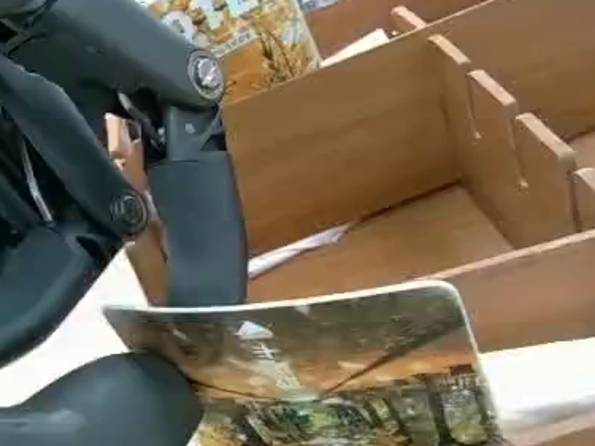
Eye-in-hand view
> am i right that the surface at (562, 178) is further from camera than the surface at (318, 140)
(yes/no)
No
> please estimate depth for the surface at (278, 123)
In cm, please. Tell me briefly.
It's 22.0 cm away.
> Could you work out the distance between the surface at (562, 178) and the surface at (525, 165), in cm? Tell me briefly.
The distance is about 1.7 cm.
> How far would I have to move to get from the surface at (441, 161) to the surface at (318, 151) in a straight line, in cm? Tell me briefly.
roughly 4.2 cm
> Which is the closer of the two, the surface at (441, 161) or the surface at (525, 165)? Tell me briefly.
The closer one is the surface at (525, 165).
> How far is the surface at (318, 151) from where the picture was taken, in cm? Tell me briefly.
Somewhere near 22.7 cm.
